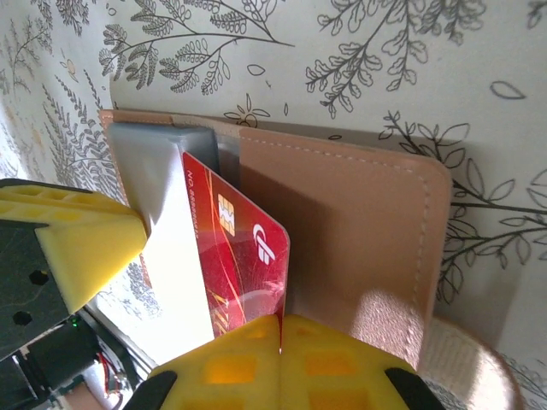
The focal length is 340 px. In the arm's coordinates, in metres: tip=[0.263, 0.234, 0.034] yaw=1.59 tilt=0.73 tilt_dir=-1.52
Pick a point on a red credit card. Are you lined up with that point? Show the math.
Red credit card: at (242, 243)
Going straight down, the gripper lands at: (314, 300)
Offset right in the image ≈ -0.020 m
Offset up in the image ≈ 0.019 m
Image right, in the arm's axes = (cos(yaw), sin(yaw)) = (cos(1.59), sin(1.59)) = (-0.019, 1.000)
Image up, in the arm's axes = (-sin(yaw), cos(yaw)) = (-1.000, -0.019)
Move = offset right × image right + offset up × image up = -0.020 × (-0.019, 1.000) + 0.019 × (-1.000, -0.019) = (-0.019, -0.020) m
Goal = tip + move = (0.263, 0.234) + (-0.019, -0.020) = (0.244, 0.214) m
Length of the move = √((-0.019)² + (-0.020)²) = 0.028 m
Lined up (within 0.02 m)? 0.028 ≥ 0.02, so no
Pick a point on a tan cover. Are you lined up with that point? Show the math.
Tan cover: at (361, 211)
Going straight down, the gripper lands at: (314, 300)
Offset right in the image ≈ 0.013 m
Offset up in the image ≈ 0.036 m
Image right, in the arm's axes = (cos(yaw), sin(yaw)) = (cos(1.59), sin(1.59)) = (-0.019, 1.000)
Image up, in the arm's axes = (-sin(yaw), cos(yaw)) = (-1.000, -0.019)
Move = offset right × image right + offset up × image up = 0.013 × (-0.019, 1.000) + 0.036 × (-1.000, -0.019) = (-0.036, 0.012) m
Goal = tip + move = (0.263, 0.234) + (-0.036, 0.012) = (0.227, 0.246) m
Length of the move = √((-0.036)² + 0.012²) = 0.038 m
Lined up (within 0.02 m)? 0.038 ≥ 0.02, so no
